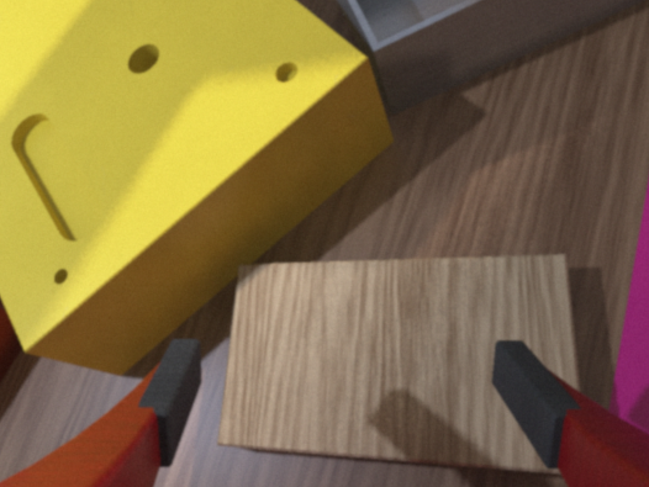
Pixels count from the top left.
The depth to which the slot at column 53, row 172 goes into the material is 0.5cm.
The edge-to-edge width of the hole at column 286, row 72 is 0.8cm.
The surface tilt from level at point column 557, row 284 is 0 degrees.
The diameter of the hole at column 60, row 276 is 0.5cm.
